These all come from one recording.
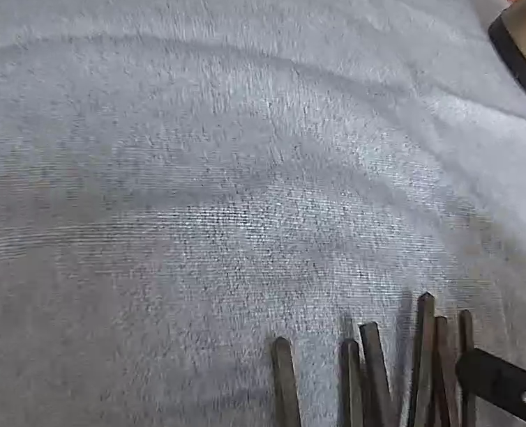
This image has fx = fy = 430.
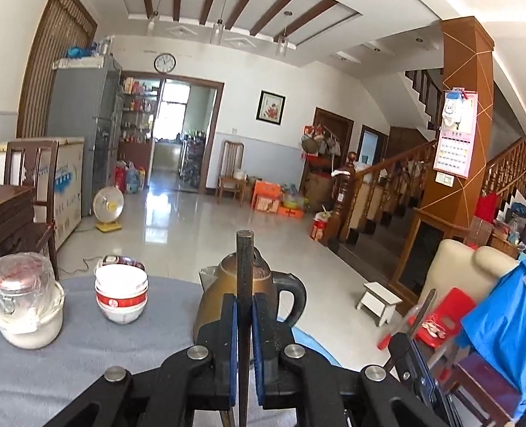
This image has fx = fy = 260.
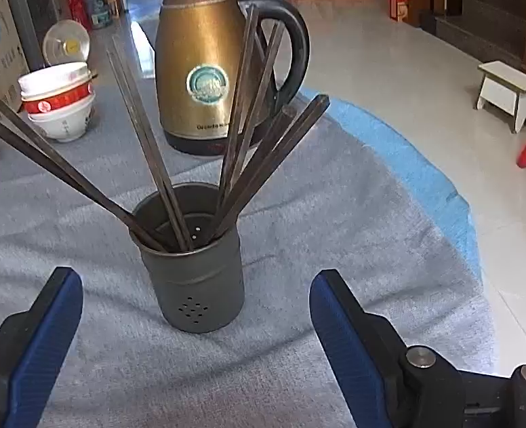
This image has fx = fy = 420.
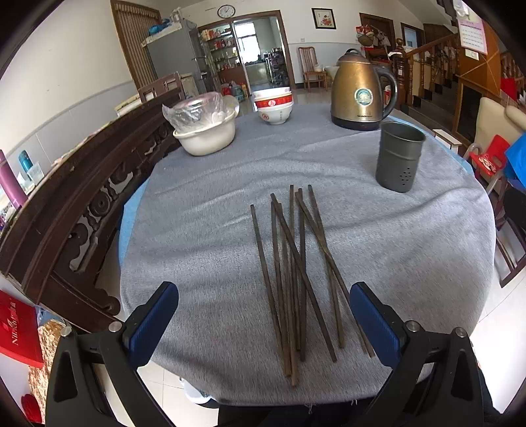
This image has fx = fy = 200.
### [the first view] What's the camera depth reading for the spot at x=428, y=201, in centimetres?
22

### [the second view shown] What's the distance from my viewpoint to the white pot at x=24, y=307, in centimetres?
28

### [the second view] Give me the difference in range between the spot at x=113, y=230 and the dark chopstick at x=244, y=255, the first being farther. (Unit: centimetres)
217

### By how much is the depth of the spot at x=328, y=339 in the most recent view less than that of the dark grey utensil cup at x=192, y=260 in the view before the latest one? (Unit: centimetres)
11

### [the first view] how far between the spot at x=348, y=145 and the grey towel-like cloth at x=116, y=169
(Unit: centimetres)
11

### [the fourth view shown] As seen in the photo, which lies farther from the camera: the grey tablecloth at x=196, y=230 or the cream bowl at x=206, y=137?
cream bowl

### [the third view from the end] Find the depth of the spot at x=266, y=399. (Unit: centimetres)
6

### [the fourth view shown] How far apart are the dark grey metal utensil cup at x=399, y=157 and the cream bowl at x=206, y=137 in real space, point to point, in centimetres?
42

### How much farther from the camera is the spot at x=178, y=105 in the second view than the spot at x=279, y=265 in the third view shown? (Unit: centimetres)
381

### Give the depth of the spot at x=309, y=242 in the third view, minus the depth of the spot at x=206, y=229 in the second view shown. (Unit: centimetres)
-252

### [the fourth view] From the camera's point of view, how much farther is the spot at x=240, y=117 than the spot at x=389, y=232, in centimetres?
45

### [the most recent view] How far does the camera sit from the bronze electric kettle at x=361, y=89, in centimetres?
38

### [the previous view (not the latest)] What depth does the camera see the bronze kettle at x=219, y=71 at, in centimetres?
48

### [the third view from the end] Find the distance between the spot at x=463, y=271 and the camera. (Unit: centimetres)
130

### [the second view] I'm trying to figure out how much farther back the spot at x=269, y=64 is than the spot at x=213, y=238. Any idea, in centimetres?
150

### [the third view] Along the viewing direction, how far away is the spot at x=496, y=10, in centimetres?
218

